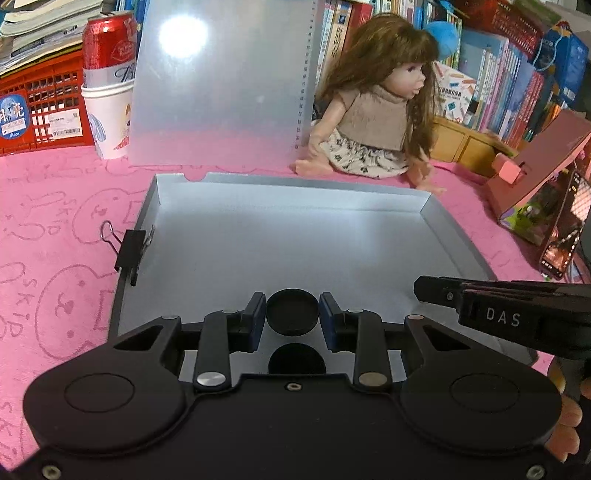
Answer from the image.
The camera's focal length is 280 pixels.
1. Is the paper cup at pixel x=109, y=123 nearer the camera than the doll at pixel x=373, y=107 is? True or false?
True
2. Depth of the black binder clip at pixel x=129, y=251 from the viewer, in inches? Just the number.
6.0
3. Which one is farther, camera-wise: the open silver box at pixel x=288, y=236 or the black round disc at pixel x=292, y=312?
open silver box
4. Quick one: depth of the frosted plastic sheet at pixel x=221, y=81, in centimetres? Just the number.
28.2
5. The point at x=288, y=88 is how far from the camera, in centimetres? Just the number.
31.0
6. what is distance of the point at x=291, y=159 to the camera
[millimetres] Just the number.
333
